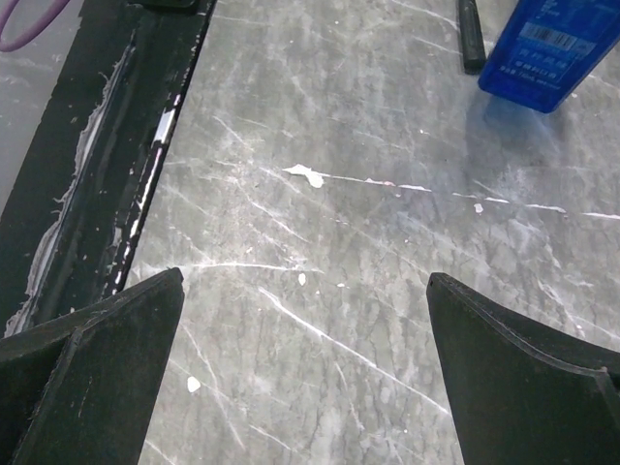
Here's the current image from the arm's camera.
Is it the black tool handle or the blue bottle that's closer to the gripper fingers? Format: JSON
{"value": "blue bottle"}
